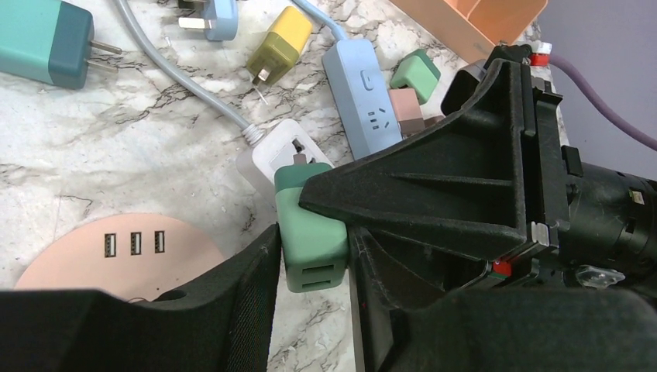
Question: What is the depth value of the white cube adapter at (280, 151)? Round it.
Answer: The depth is 9 inches.

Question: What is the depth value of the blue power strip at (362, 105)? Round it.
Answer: The depth is 12 inches.

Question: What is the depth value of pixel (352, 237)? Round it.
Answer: The depth is 5 inches.

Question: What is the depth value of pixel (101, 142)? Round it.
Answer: The depth is 8 inches.

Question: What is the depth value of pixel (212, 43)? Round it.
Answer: The depth is 10 inches.

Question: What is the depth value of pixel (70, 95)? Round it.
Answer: The depth is 8 inches.

